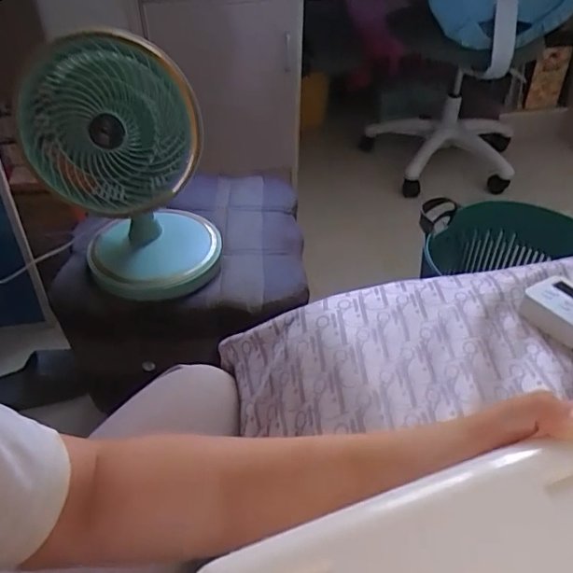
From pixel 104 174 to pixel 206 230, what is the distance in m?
0.235

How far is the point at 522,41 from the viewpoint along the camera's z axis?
1.296 m

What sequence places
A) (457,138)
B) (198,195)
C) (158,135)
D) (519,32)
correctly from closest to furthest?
(158,135), (198,195), (519,32), (457,138)

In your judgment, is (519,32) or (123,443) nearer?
(123,443)

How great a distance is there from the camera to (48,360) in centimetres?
109.6

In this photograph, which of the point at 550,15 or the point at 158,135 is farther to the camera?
the point at 550,15

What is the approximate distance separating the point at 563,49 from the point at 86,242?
172.1 cm

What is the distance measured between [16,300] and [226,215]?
508 mm

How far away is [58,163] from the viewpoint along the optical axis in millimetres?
658

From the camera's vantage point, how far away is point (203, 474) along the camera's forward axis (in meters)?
0.344

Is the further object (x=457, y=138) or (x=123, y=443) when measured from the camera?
(x=457, y=138)

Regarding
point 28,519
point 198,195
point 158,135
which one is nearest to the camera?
point 28,519

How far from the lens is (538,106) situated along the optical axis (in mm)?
1908

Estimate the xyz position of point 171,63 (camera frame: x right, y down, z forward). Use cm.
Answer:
(-13.5, -26.1, 61.7)

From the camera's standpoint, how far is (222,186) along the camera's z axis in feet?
3.155

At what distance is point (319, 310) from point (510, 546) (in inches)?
14.20

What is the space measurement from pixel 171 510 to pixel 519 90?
6.055 ft

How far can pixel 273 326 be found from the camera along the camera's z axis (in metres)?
0.587

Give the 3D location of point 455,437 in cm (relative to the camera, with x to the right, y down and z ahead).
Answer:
(9.0, 8.0, 28.1)

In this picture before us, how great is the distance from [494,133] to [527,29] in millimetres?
551

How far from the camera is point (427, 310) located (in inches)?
21.98

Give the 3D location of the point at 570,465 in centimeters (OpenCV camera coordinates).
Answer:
(13.0, 8.2, 24.1)

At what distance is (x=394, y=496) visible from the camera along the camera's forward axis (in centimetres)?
25.1
